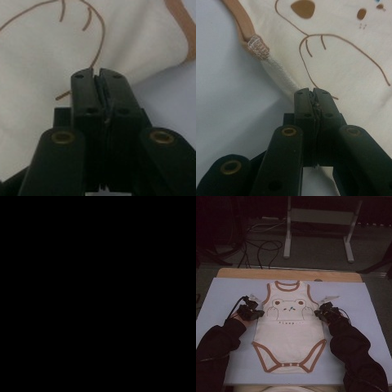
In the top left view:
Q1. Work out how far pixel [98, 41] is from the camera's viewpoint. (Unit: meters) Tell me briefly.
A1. About 0.139 m from the camera.

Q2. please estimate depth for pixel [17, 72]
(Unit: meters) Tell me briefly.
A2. Its depth is about 0.127 m.

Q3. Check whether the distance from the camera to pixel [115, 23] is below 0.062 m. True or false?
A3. false

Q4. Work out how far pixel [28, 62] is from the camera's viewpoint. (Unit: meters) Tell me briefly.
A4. The depth is 0.129 m.

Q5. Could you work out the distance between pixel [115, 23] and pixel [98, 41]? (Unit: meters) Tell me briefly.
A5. ~0.014 m

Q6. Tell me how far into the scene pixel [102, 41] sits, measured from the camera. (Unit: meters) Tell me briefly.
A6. Depth: 0.139 m.

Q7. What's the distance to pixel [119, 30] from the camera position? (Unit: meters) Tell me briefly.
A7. Estimated at 0.142 m.

